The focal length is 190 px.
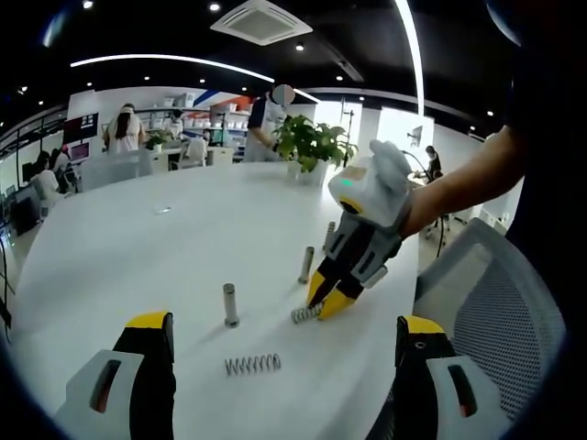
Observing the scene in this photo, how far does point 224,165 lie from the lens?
121.4 cm

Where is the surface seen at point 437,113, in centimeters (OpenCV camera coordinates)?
(364.0, -283.4, 310.9)

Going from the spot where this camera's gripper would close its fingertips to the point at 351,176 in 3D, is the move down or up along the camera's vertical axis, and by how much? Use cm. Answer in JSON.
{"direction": "up", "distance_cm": 10.7}

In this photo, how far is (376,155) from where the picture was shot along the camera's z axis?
0.153 metres

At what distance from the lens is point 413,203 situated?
0.190 meters

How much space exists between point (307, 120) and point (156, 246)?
842mm

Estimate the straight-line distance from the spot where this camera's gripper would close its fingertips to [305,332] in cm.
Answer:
10.3

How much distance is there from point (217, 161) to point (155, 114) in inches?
103.72

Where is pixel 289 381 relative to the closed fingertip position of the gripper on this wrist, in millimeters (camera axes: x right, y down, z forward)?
(-4, 86, 24)

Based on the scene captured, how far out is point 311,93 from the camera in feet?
15.806

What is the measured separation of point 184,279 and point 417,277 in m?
0.425

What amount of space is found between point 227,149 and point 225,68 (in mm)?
2862

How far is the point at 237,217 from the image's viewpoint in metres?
0.461

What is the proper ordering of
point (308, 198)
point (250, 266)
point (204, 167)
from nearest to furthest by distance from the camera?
point (250, 266), point (308, 198), point (204, 167)

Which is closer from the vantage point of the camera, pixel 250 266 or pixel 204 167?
pixel 250 266

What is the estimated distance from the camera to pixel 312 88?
14.997ft

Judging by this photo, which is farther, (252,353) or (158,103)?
(158,103)

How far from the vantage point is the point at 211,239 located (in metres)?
0.354

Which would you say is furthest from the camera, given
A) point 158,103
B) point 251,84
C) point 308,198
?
point 251,84

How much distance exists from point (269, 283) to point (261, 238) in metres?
0.132

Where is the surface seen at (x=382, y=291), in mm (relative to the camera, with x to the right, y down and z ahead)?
(148, 102, 271)

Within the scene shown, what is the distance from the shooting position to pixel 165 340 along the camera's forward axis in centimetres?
6.5

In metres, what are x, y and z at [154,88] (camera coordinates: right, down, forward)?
(-3.287, -3.389, 2.902)

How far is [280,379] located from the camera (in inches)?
5.58

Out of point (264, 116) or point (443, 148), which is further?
point (443, 148)

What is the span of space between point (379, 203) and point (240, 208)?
0.421 m

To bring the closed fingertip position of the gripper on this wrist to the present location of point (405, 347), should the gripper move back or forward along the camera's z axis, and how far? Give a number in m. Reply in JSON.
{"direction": "back", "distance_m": 0.049}
